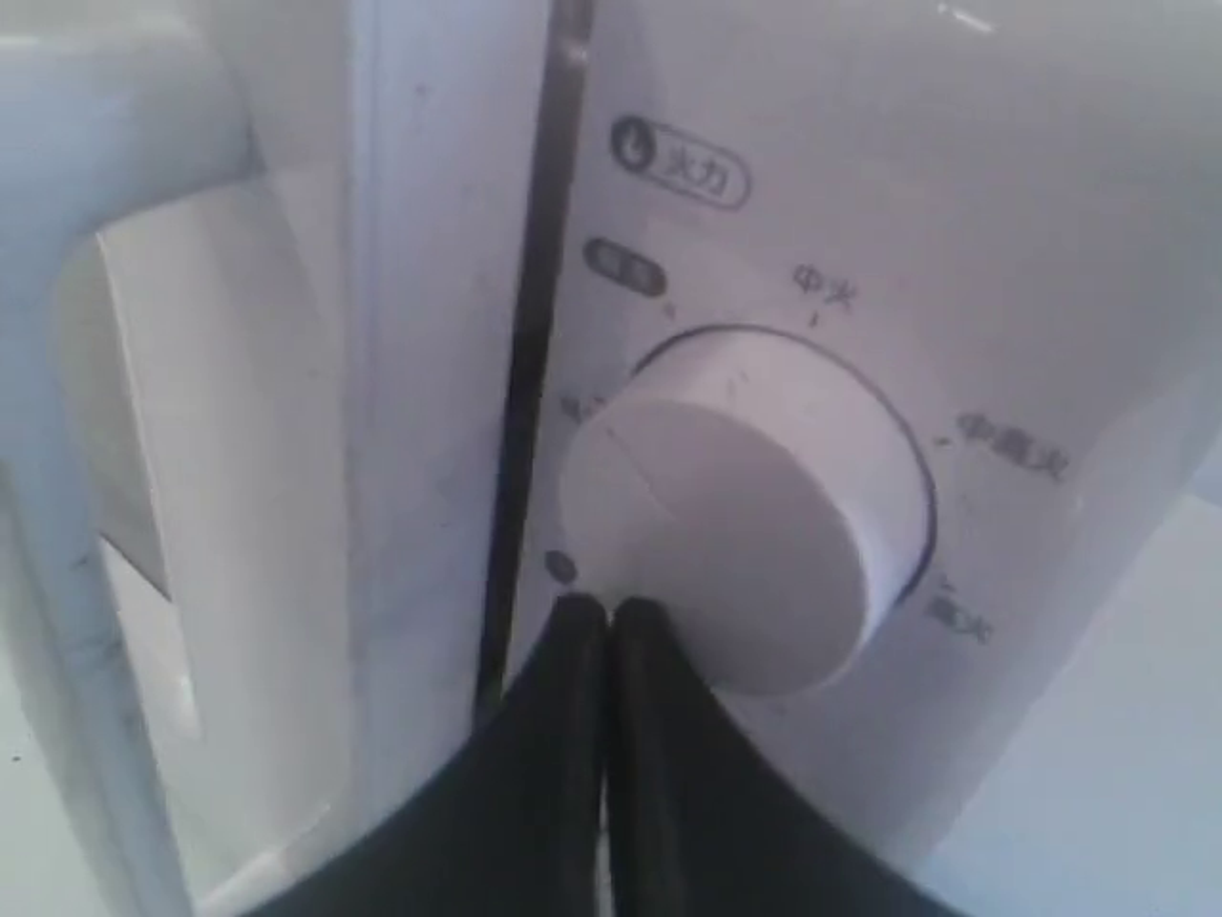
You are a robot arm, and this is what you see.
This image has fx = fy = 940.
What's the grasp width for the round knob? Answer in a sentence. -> The estimated width of the round knob is 1.5 in.
